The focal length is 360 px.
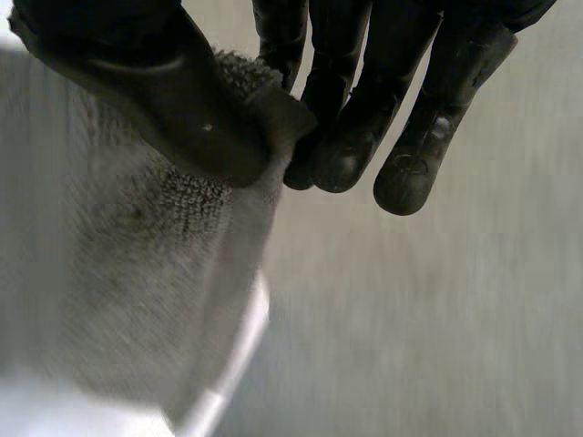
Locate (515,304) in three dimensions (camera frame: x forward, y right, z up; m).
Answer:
(0.553, 0.353, -0.139)

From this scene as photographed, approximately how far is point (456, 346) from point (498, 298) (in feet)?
0.33

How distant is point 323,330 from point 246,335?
0.453 ft

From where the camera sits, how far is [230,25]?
1.809 feet

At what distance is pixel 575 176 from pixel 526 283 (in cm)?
17.7

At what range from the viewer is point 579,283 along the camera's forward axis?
1.745 feet

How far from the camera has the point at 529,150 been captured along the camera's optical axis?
54.8 cm

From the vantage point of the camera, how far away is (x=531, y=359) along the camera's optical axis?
21.55 inches

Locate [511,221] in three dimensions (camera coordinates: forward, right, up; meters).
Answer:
(0.552, 0.346, -0.010)

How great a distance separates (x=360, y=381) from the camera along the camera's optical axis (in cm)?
60.5

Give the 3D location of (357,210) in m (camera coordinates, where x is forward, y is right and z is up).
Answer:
(0.586, 0.113, 0.008)

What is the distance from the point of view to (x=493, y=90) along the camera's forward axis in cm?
54.8

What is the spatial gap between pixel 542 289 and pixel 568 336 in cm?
7.7

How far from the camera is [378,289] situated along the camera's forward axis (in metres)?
0.60

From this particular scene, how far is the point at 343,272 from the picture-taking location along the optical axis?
0.62m

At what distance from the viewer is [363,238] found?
59.7cm

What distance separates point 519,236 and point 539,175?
0.322ft

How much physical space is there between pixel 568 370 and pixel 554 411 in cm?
6.7
